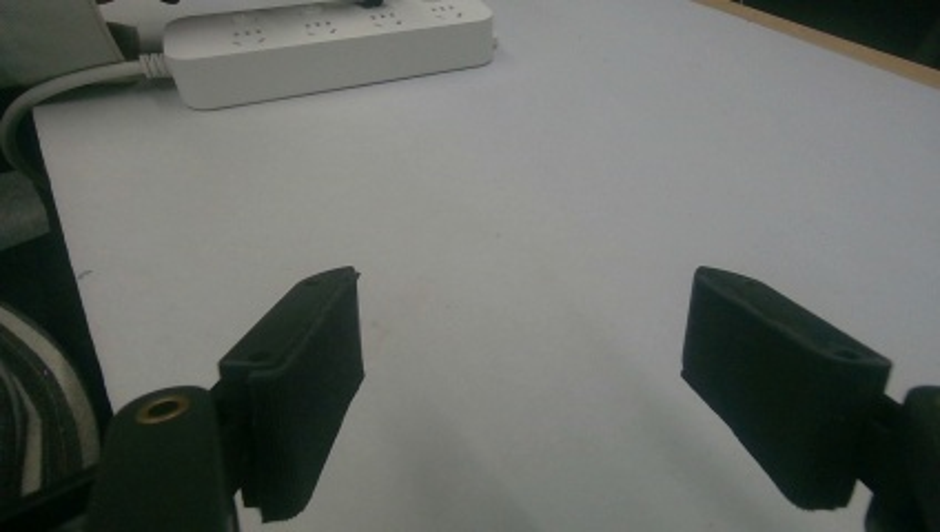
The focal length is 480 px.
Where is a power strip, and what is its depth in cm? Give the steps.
Location: (269, 54)
Edges: (170, 66), (492, 30)
Span in the image = √((492 - 170)² + (66 - 30)²) = 324 px
True span ≈ 19.5 cm
Distance = focal length · true span / span in the image = 480 · 19.5 / 324 = 28.9 cm
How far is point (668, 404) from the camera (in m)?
0.164
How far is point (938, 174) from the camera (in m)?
0.264
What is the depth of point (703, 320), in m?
0.093
